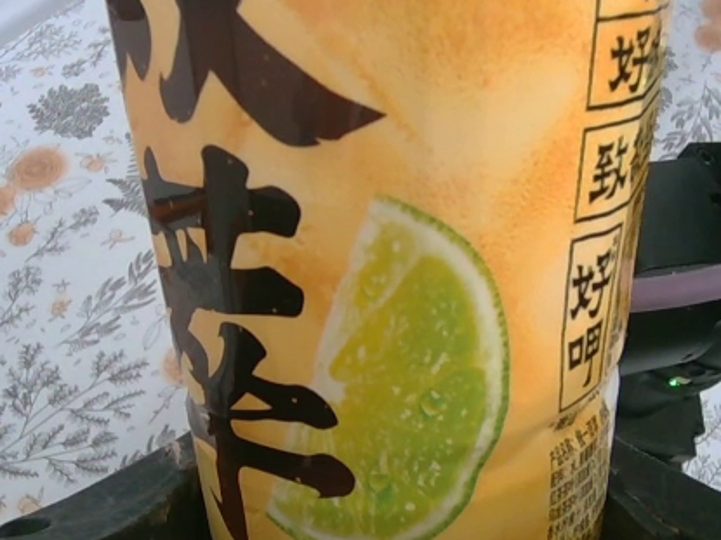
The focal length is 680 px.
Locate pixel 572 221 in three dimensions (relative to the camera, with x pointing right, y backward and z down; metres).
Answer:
(0.022, -0.069, -0.005)

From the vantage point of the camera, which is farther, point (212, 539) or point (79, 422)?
point (79, 422)

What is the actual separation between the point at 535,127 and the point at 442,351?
24 mm

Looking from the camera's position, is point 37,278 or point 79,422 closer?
point 79,422

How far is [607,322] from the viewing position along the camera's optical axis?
79 mm

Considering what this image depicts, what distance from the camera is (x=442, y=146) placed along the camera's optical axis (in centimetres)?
6.3

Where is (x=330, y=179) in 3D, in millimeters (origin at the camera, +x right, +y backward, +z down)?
(-3, -64, -8)

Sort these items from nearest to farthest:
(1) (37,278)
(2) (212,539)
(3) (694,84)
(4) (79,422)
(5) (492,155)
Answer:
(5) (492,155) → (2) (212,539) → (4) (79,422) → (1) (37,278) → (3) (694,84)

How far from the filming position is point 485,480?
0.075 metres

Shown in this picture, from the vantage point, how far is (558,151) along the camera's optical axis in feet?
0.216

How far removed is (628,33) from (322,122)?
0.031 metres

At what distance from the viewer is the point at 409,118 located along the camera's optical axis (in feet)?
0.202

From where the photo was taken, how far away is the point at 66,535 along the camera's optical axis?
0.074 m

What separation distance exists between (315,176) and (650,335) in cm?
15.7

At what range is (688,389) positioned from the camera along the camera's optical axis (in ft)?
0.874

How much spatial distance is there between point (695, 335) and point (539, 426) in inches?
5.88

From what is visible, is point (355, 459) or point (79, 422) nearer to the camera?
point (355, 459)

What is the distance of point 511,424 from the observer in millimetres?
74

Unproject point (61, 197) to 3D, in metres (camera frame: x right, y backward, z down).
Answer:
(-0.216, -0.510, -0.052)

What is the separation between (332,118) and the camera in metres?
0.062

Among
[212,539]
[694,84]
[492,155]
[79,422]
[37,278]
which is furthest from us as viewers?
[694,84]

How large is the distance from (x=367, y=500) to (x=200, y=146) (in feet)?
0.139

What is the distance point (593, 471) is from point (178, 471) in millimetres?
59
